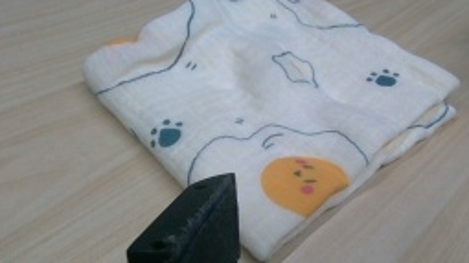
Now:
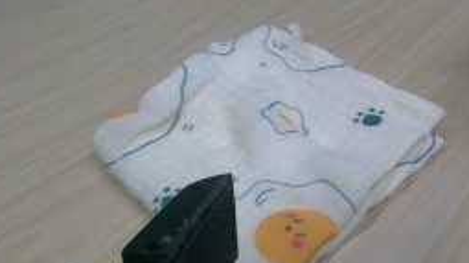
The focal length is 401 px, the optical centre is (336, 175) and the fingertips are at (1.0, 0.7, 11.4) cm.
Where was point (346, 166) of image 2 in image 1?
[361, 119]
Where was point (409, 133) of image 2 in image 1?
[424, 96]
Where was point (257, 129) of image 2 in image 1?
[267, 74]
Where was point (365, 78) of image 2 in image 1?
[380, 40]
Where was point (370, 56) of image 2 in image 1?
[384, 24]
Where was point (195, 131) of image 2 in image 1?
[199, 70]
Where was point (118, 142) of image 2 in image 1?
[114, 70]
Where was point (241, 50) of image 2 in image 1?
out of view
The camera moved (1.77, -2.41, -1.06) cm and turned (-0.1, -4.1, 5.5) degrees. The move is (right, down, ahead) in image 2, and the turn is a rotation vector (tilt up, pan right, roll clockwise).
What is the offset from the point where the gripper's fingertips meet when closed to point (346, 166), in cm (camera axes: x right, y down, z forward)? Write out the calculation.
In image 1: (361, 119)
Lens distortion: small
Corrected for the turn = (361, 119) rotated by (0.1, 4.1, -5.5) degrees = (384, 114)
Disparity in y = 114 − 166 = -52 px
Pixels from centre = 114 − 175 = -61 px
Depth = (focal length × move down − pixels from centre × move ahead) ÷ disparity = (401 × (-2.41) − (-61) × (-1.06)) ÷ (-52) = (-966.41 − 64.66) ÷ (-52) = -1031.07 ÷ (-52) = 19.8 cm
Right of the camera = (x − centre x) × depth ÷ focal length = (346 − 336) × 19.8 ÷ 401 = 0.5 cm
Down from the camera = (y − centre y) × depth ÷ focal length = (166 − 175) × 19.8 ÷ 401 = -0.4 cm
From the fingertips = (right, down, depth) − fingertips = (0.5, -0.4, 19.8) − (1.0, 0.7, 11.4) = (-0.5, -1.1, 8.4) cm
Would the fingertips close on that exact spot? no
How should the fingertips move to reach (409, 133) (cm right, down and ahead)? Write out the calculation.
In image 1: (424, 96)
Lens distortion: small
Corrected for the turn = (424, 96) rotated by (0.1, 4.1, -5.5) degrees = (446, 84)
Disparity in y = 84 − 133 = -49 px
Pixels from centre = 84 − 175 = -91 px
Depth = (focal length × move down − pixels from centre × move ahead) ÷ disparity = (401 × (-2.41) − (-91) × (-1.06)) ÷ (-49) = (-966.41 − 96.46) ÷ (-49) = -1062.87 ÷ (-49) = 21.7 cm
Right of the camera = (x − centre x) × depth ÷ focal length = (409 − 336) × 21.7 ÷ 401 = 4.0 cm
Down from the camera = (y − centre y) × depth ÷ focal length = (133 − 175) × 21.7 ÷ 401 = -2.3 cm
From the fingertips = (right, down, depth) − fingertips = (4.0, -2.3, 21.7) − (1.0, 0.7, 11.4) = (3.0, -3.0, 10.3) cm
Would the fingertips close on that exact spot? no
